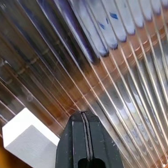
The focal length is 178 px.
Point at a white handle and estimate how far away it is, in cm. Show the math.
Location: (28, 139)
Edge pixels: (20, 159), (48, 128)
Size in the image = √((48 - 20)² + (159 - 128)²) = 42 px
True size ≈ 2.1 cm
Depth = focal length · true size / size in the image = 178 · 2.1 / 42 = 8.9 cm
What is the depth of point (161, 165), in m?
0.213
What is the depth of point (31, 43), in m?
0.096
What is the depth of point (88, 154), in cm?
7.2
